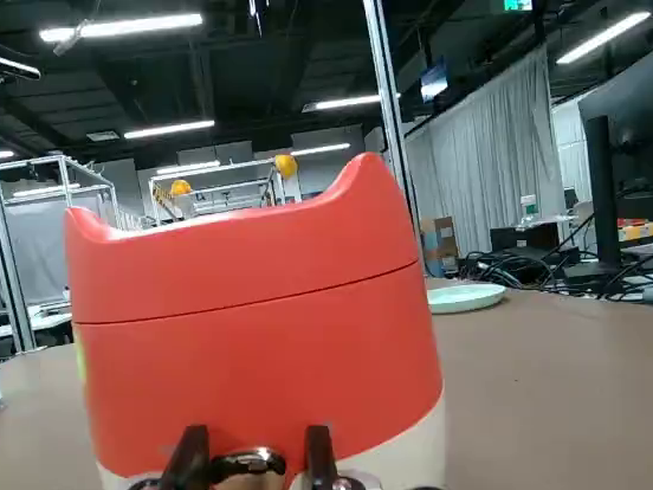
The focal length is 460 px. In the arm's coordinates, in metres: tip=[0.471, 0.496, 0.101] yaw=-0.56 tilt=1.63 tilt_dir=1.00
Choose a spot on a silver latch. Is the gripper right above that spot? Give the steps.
Silver latch: pixel (245, 465)
Where the gripper would land: (261, 446)
Error right in the image ≈ -0.006 m
Error up in the image ≈ -0.004 m
Image right, in the arm's axes = (cos(yaw), sin(yaw)) = (cos(-0.56), sin(-0.56)) = (0.847, -0.531)
Image up, in the arm's axes = (-sin(yaw), cos(yaw)) = (0.531, 0.847)
Move = error right × image right + error up × image up = -0.006 × (0.847, -0.531) + (-0.004) × (0.531, 0.847) = (-0.007, 0.000) m
Goal = tip + move = (0.471, 0.496) + (-0.007, 0.000) = (0.464, 0.496) m
Distance to move = √((-0.007)² + 0.000²) = 0.007 m
Lined up (within 0.02 m)? 0.007 < 0.02, so yes
